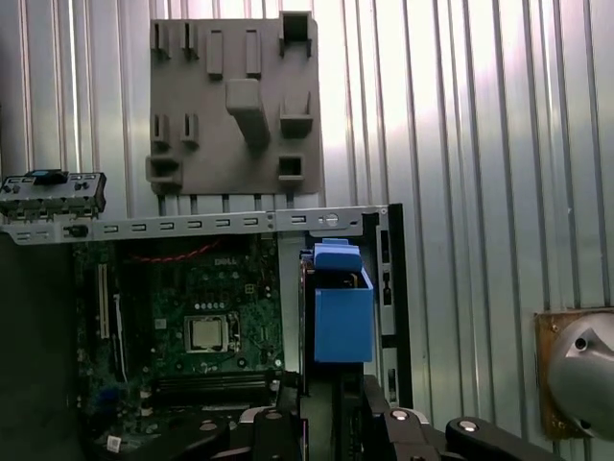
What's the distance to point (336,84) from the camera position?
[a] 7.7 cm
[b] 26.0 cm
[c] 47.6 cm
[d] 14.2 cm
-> c
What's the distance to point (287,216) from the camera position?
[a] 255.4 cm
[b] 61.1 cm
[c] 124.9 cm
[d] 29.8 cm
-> d
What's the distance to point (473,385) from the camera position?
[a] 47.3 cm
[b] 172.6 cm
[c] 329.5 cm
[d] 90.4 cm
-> a
